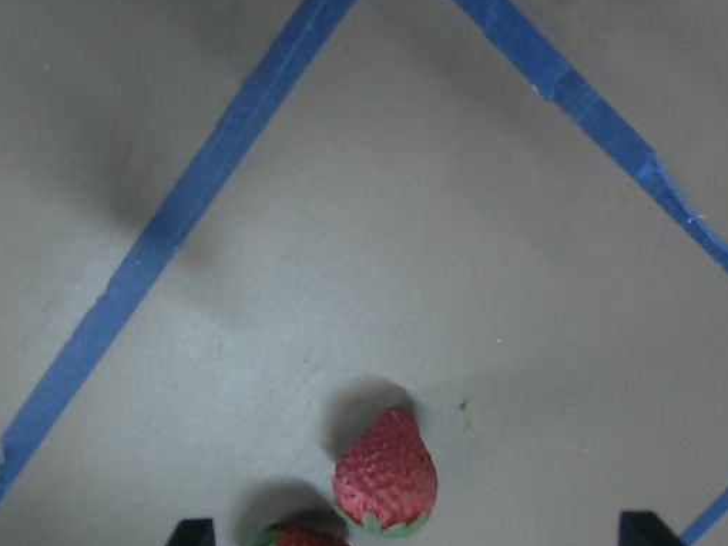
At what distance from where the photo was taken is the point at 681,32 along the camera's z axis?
0.183m

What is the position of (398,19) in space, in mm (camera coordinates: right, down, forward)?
(8, -63, 166)

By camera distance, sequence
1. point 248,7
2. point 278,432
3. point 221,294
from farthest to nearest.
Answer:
point 278,432
point 221,294
point 248,7

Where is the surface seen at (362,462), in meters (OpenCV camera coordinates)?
(0.000, 0.056, 0.193)

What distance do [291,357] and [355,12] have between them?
0.096 meters

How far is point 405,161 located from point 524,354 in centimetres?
7.7

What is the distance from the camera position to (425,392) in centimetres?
21.1

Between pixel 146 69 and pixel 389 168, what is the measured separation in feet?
0.216

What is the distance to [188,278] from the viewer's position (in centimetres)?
18.0

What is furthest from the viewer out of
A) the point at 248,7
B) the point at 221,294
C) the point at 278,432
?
the point at 278,432

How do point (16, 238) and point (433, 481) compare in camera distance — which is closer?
point (16, 238)

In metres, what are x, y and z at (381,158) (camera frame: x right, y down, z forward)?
(0.005, -0.031, 0.179)

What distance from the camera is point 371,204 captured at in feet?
0.600

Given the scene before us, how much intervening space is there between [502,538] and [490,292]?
102 mm

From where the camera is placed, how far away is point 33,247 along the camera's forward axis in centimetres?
16.8

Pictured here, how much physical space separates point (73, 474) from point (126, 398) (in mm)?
30

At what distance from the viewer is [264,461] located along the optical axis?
0.208 metres

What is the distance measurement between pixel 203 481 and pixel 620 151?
161 millimetres

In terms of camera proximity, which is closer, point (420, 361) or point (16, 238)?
point (16, 238)

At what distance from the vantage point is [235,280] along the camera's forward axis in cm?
18.3

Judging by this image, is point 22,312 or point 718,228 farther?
point 718,228

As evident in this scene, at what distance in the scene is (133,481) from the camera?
0.200 meters

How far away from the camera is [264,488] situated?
0.212 meters
